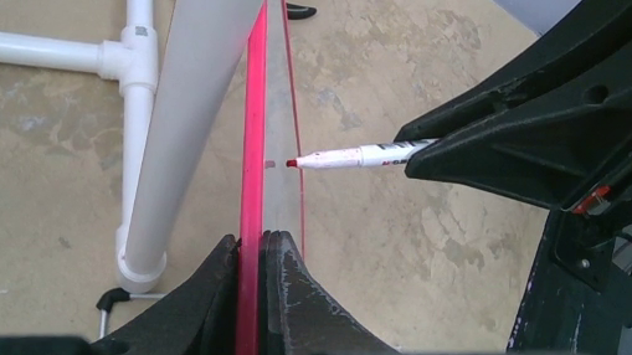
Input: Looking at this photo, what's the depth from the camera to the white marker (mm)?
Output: 232
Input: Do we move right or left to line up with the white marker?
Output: right
